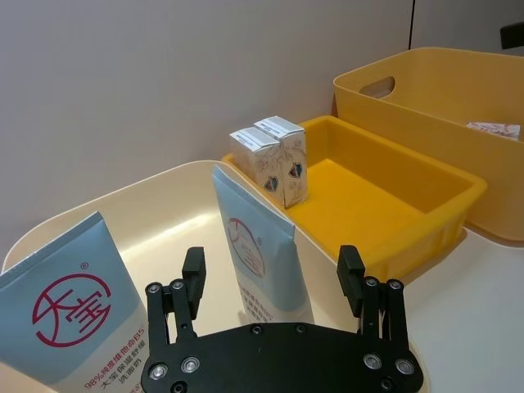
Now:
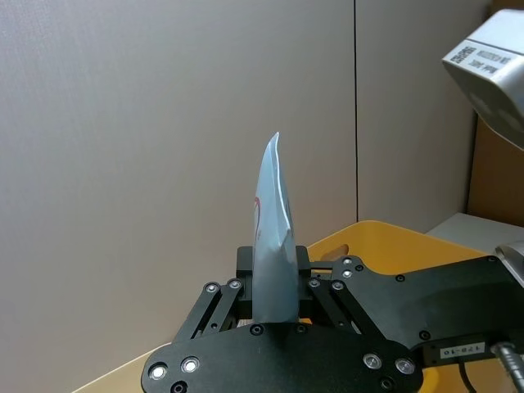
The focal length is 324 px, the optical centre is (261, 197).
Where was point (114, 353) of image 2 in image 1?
[134, 165]
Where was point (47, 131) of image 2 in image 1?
out of view
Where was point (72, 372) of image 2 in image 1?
[95, 177]
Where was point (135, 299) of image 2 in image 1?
[149, 107]
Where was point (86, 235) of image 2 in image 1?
[80, 17]
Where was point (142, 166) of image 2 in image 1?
out of view
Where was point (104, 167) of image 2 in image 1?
out of view
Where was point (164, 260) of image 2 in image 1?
[176, 64]
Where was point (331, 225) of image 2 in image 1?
[376, 49]
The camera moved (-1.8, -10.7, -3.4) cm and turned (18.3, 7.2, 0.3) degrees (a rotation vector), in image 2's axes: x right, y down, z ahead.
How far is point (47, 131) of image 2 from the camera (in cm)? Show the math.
Match in image 1: out of view, so can't triangulate
Depth ≈ 29.8 cm
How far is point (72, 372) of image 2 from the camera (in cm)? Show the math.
Match in image 1: (95, 177)
Lens distortion: small
With the camera's turn undone = (95, 177) rotated by (-18.3, -7.2, -0.3) degrees = (33, 286)
Shift in y = 286 − 372 = -86 px
Pixels from centre = 286 − 197 = 89 px
Depth = (focal length × move down − pixels from centre × move ahead) / shift = (324 × (-10.7) − 89 × (-3.4)) / (-86) = (-3466.8 − (-302.6)) / (-86) = -3164.2 / (-86) = 36.8 cm
